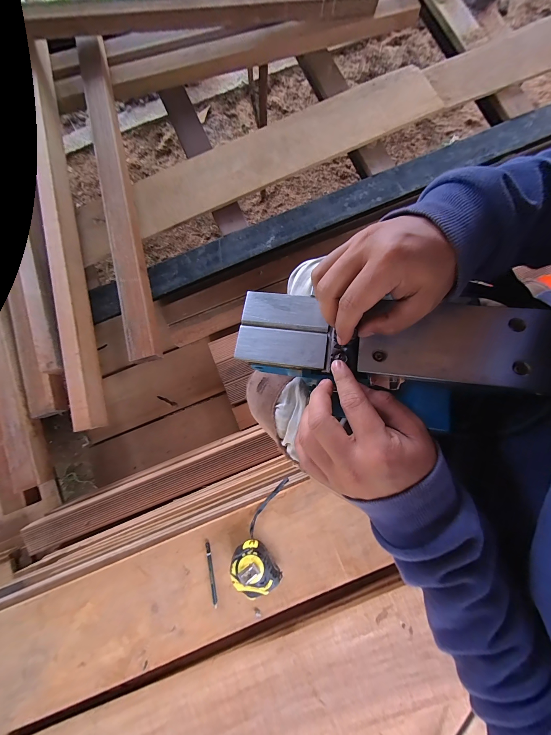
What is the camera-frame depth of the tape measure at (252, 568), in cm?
44.8
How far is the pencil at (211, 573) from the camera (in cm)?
46.6
